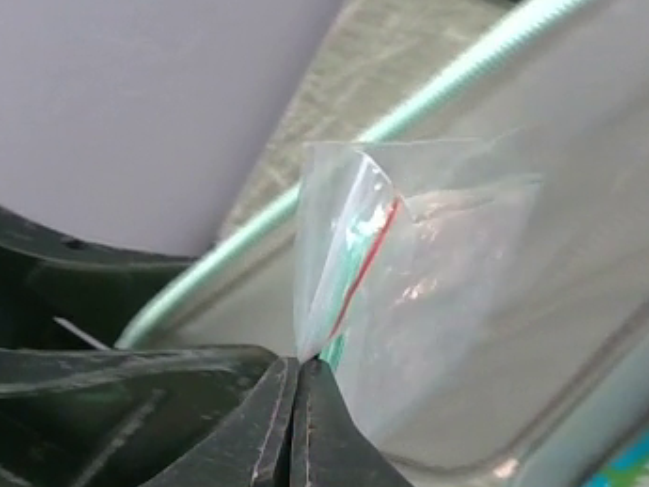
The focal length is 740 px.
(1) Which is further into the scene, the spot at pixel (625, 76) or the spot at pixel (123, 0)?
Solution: the spot at pixel (123, 0)
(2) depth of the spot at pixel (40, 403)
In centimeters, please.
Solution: 22 cm
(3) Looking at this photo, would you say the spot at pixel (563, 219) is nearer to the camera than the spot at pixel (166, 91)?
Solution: yes
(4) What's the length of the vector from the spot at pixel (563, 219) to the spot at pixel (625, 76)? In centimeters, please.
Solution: 6 cm
